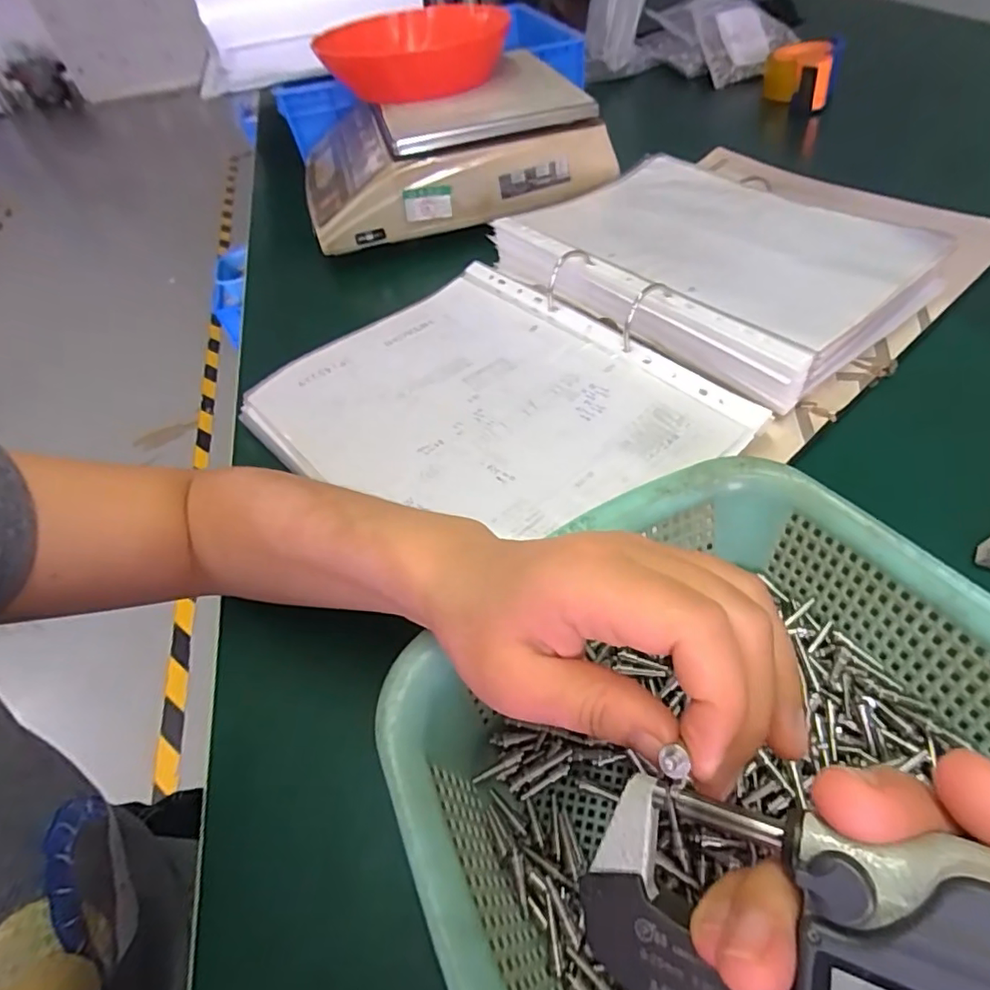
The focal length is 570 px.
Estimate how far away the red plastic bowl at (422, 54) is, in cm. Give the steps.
Opposite edges: (313, 53), (510, 16)
True size ≈ 22.1 cm
Size in pixels = √((510 - 313)² + (53 - 16)²) = 200 px
Depth = focal length × true size / size in pixels = 570 × 22.1 / 200 = 63.0 cm
